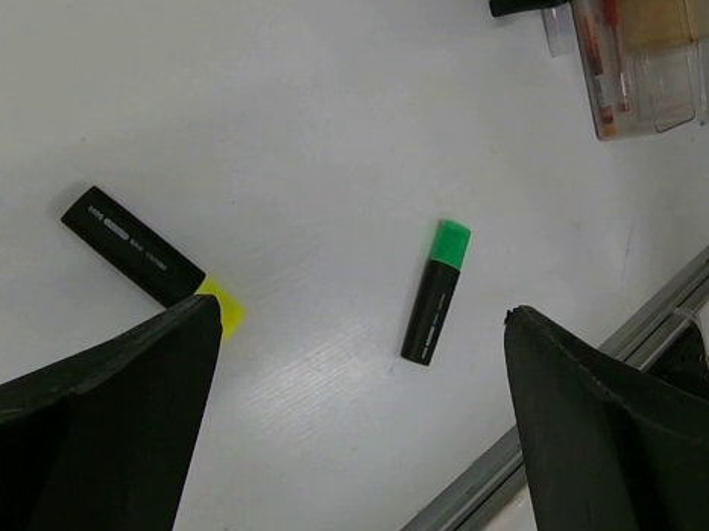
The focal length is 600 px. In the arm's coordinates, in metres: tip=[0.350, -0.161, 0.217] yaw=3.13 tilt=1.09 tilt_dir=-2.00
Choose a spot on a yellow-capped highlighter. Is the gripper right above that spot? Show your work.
Yellow-capped highlighter: pixel (149, 257)
Spot straight below the gripper: (135, 296)
Gap right in the picture ≈ 0.002 m
Gap up in the picture ≈ 0.020 m
Picture right, in the arm's axes = (cos(yaw), sin(yaw)) = (cos(3.13), sin(3.13)) = (-1.000, 0.012)
Picture up, in the arm's axes = (-sin(yaw), cos(yaw)) = (-0.012, -1.000)
Move = gap right × picture right + gap up × picture up = 0.002 × (-1.000, 0.012) + 0.020 × (-0.012, -1.000) = (-0.002, -0.020) m
Target = tip + move = (0.350, -0.161) + (-0.002, -0.020) = (0.348, -0.181) m
Distance to move = √((-0.002)² + (-0.020)²) = 0.02010 m
Lined up (within 0.02 m)? 0.02010 ≥ 0.02, so no
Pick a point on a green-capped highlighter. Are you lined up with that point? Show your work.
Green-capped highlighter: pixel (434, 292)
Spot straight below the gripper: (135, 296)
Gap right in the picture ≈ 0.200 m
Gap up in the picture ≈ 0.001 m
Picture right, in the arm's axes = (cos(yaw), sin(yaw)) = (cos(3.13), sin(3.13)) = (-1.000, 0.012)
Picture up, in the arm's axes = (-sin(yaw), cos(yaw)) = (-0.012, -1.000)
Move = gap right × picture right + gap up × picture up = 0.200 × (-1.000, 0.012) + 0.001 × (-0.012, -1.000) = (-0.200, 0.001) m
Target = tip + move = (0.350, -0.161) + (-0.200, 0.001) = (0.150, -0.160) m
Distance to move = √((-0.200)² + 0.001²) = 0.200 m
Lined up (within 0.02 m)? 0.200 ≥ 0.02, so no
